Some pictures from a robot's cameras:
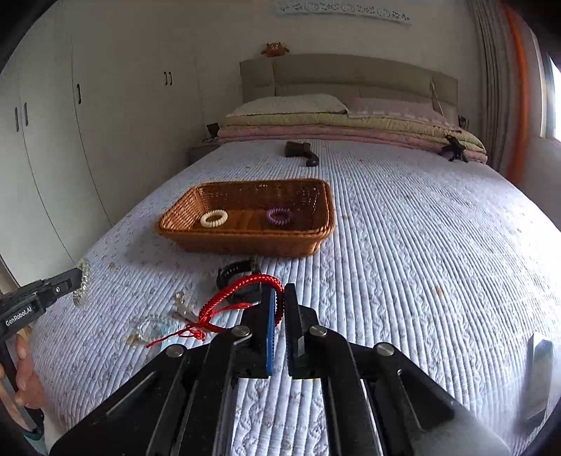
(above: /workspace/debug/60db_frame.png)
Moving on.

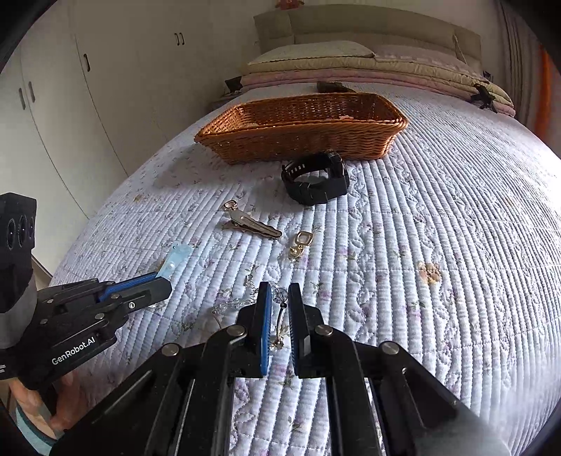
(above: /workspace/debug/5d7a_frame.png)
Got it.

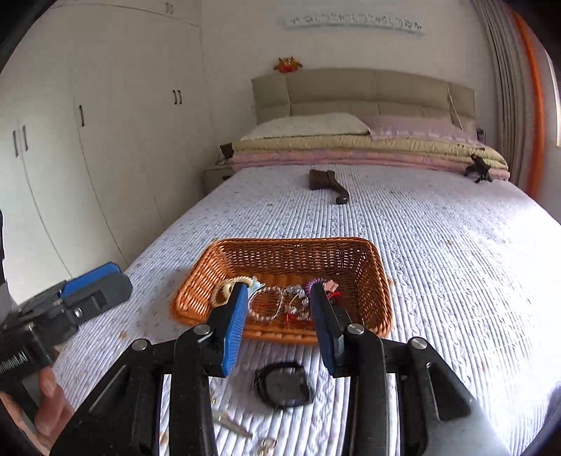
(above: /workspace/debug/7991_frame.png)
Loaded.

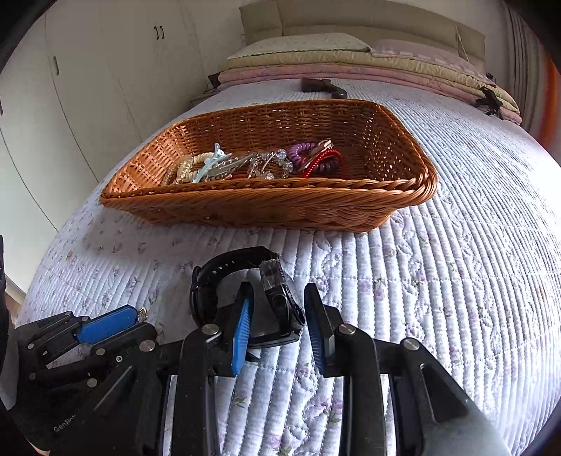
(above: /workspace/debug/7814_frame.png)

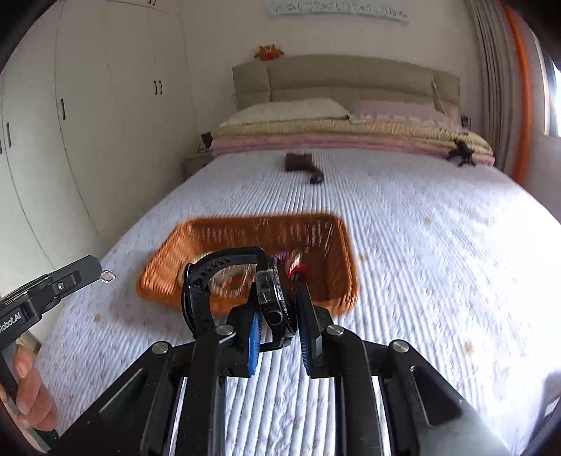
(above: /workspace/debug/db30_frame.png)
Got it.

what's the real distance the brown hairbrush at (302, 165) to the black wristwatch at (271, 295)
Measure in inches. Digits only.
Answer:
27.5
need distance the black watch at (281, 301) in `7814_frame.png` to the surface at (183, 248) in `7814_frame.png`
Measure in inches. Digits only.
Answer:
4.8
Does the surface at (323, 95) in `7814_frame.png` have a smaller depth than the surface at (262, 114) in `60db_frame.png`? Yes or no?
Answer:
Yes.
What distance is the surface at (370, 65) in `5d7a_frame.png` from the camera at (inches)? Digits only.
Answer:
30.7
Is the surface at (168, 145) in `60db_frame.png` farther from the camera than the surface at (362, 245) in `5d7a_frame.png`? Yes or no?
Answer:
Yes.
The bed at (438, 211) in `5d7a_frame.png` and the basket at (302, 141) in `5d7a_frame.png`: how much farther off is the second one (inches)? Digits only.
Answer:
2.7
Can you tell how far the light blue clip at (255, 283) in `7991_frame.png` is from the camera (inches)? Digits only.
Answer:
12.8
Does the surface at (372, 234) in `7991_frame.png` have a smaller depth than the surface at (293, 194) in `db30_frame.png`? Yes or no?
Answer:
Yes.
